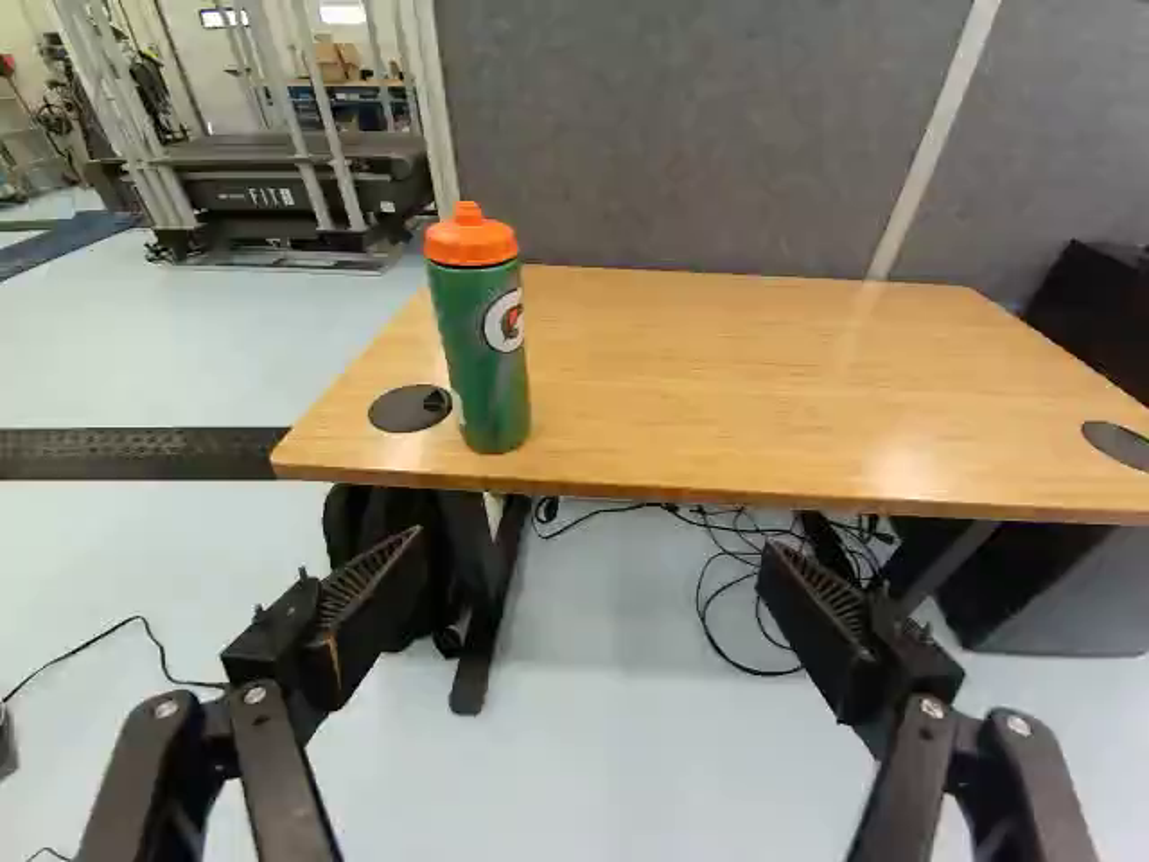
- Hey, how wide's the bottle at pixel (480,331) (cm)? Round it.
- Something like 7 centimetres.
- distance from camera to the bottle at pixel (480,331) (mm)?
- Its depth is about 327 millimetres.
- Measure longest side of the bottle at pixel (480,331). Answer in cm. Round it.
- Around 21 centimetres, longest side.
